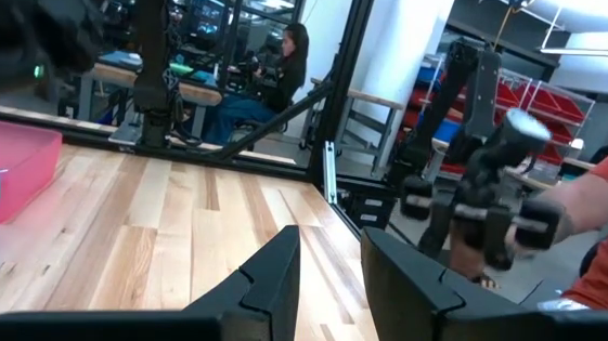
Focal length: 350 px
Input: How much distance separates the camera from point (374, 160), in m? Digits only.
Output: 3.99
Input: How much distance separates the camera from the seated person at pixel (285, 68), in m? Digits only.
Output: 2.50
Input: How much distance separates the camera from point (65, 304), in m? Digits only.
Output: 0.30
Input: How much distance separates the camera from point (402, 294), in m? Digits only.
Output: 0.07
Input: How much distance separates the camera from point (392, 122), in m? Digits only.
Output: 3.86
